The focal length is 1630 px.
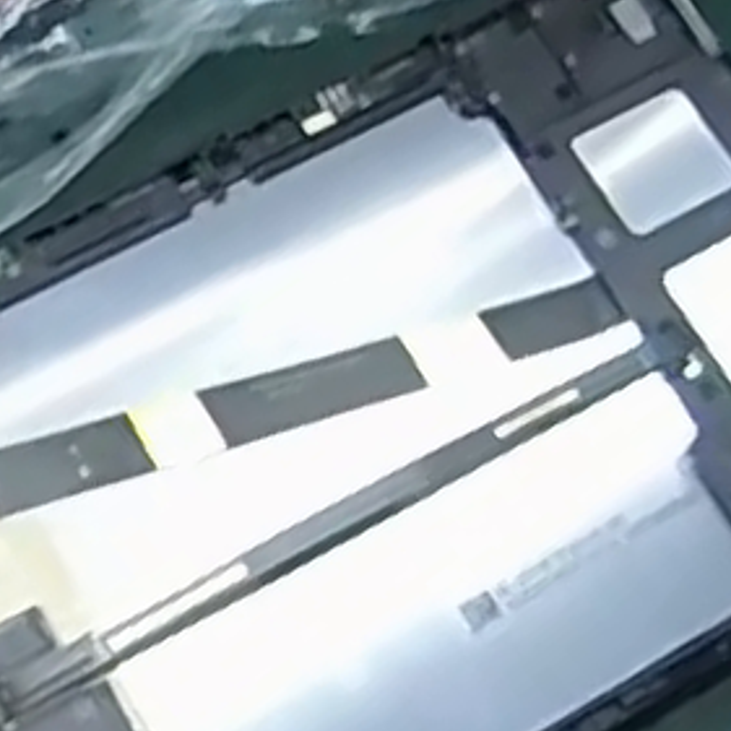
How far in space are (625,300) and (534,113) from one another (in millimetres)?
49

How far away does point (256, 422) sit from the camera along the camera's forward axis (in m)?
0.345

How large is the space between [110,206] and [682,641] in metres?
0.152

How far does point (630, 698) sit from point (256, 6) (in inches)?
7.42

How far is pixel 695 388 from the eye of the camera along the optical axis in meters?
0.361

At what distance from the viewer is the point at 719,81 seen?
0.386 m

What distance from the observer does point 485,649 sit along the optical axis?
336 millimetres

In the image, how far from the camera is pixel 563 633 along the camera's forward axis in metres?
0.338

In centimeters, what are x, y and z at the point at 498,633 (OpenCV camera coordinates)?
(2.7, 5.4, 33.8)

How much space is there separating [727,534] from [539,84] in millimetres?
110

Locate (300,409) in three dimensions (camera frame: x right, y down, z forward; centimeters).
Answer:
(-1.4, 0.9, 34.9)

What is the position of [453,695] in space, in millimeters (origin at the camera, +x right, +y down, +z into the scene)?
(17, 66, 332)

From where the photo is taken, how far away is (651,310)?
363 mm

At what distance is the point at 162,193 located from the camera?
0.360 meters

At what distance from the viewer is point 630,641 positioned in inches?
13.32

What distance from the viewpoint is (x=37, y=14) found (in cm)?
37.0
